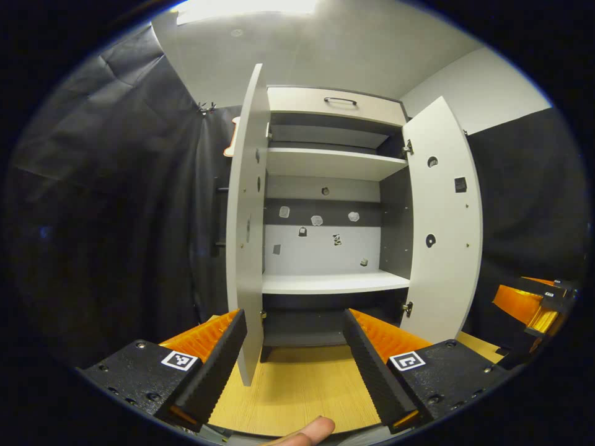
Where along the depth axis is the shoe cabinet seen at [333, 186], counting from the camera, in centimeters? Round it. Somewhere near 81 cm.
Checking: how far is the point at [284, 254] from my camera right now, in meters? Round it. Around 0.80 m.
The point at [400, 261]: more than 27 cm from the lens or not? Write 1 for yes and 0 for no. 1
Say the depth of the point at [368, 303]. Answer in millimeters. About 792 mm from the camera.
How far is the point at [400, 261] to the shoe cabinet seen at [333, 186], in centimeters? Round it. About 43 cm, straight-line.
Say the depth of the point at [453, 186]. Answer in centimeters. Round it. Looks like 35 cm.
